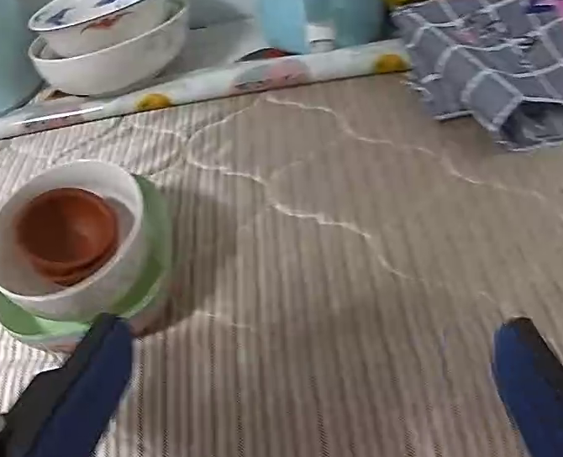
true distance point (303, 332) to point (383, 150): 18.7 centimetres.
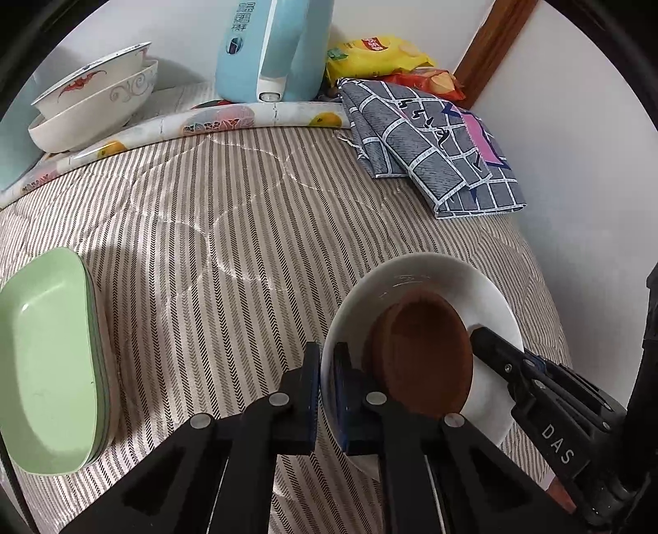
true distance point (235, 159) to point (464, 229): 25.1 centimetres.
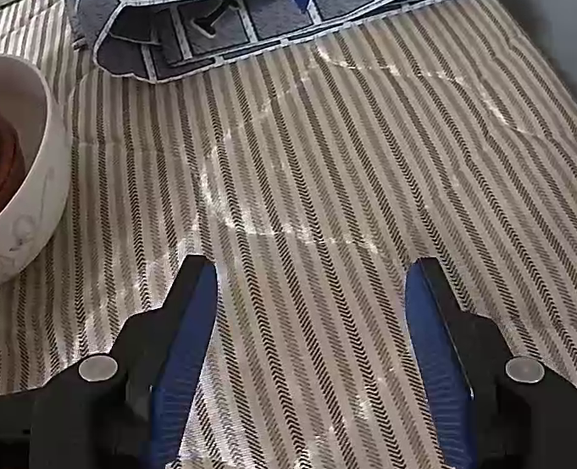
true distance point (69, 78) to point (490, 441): 30.3 centimetres.
